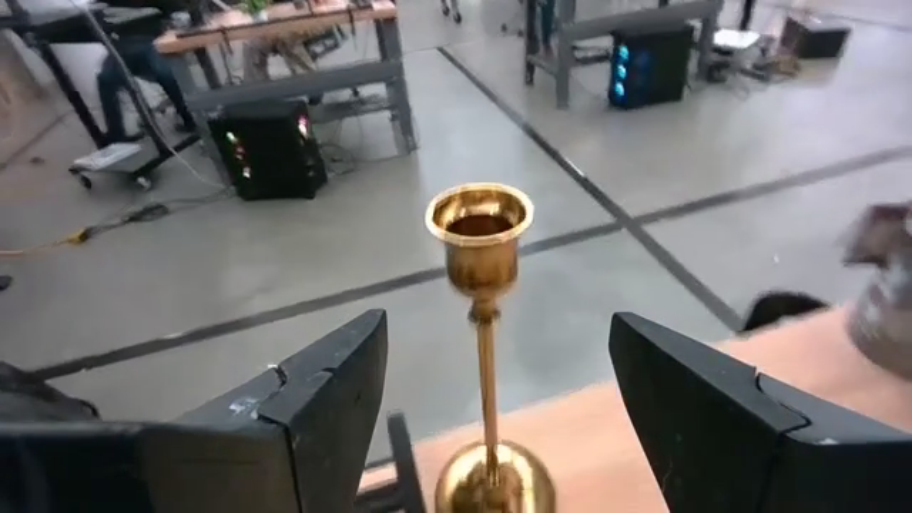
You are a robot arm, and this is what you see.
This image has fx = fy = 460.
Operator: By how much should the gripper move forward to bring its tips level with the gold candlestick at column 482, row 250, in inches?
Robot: It's 1.3 in.
